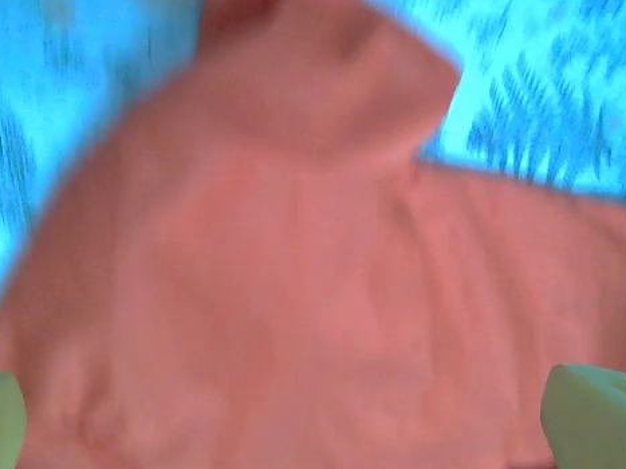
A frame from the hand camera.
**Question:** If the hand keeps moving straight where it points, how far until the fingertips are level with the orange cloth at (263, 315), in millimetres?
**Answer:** 132 millimetres

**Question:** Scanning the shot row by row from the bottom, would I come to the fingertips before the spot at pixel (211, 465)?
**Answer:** No

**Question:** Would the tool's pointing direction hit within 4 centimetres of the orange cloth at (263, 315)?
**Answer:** No

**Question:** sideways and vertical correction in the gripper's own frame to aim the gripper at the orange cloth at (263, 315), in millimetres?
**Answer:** Left: 7 millimetres, down: 86 millimetres

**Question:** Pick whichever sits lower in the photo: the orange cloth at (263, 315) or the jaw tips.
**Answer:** The jaw tips

